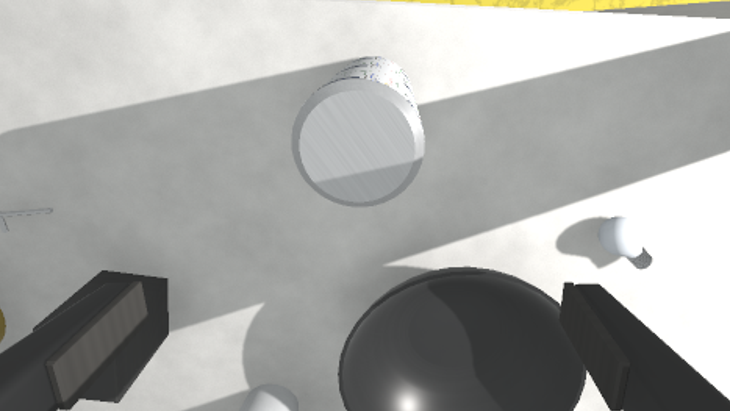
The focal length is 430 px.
Q1. Looking at this wrist-camera photo, should the end effector go up or down to be pointed right at the bowl at <460, 369>? Tell me briefly.
A1. Down, in the image.

Q2. After going 30 millimeters forward, am I still short of the can at <360, 135>?
A2. yes

Q3. What planar move lines the claw up with the surface at <38, 58>, no forward motion? Use millimeters. A rough figure will do. Reply in plain English.
A3. Needs 229 millimeters left and 43 millimeters up to point at the surface at <38, 58>.

Q4. Advance the TCP 100 millimeters along its approach direction: would it remain short of the bowl at <460, 369>?
A4. yes

Q5. Looking at the image, how far left or right of the fingertips is the bulb at <624, 241>? Use millimeters. A rough figure will do. Tell me briefly.
A5. Approximately 168 millimeters right.

Q6. In which lateral direction, left or right, does the surface at <319, 61> sit relative to the gripper? Tell me briefly.
A6. Left.

